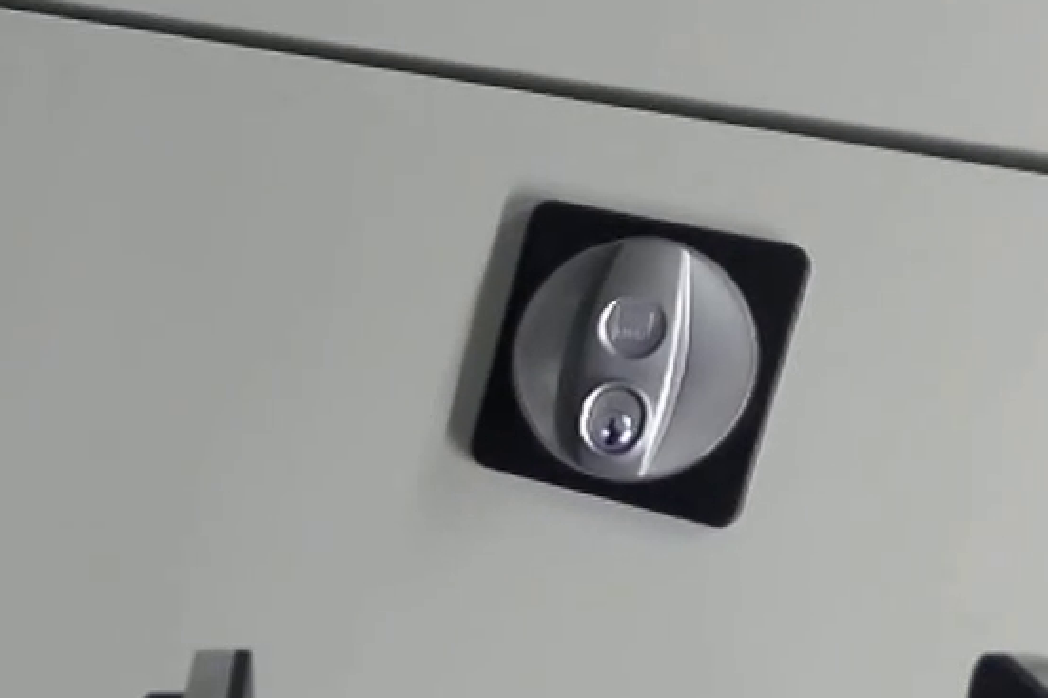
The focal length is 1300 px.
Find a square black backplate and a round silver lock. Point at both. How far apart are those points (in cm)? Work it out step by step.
Square black backplate: at (697, 495), depth ≈ 39.7 cm
Round silver lock: at (638, 339), depth ≈ 39.1 cm
Offset in the image plane ≈ 5.1 cm
Depth offset = 39.7 - 39.1 = 0.6 cm
Straight-line distance = √(offset in the image plane² + depth offset²) = √(5.1² + 0.6²) = 5.1 cm
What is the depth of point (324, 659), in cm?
44.5
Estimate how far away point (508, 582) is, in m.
0.423
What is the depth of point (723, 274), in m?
0.392
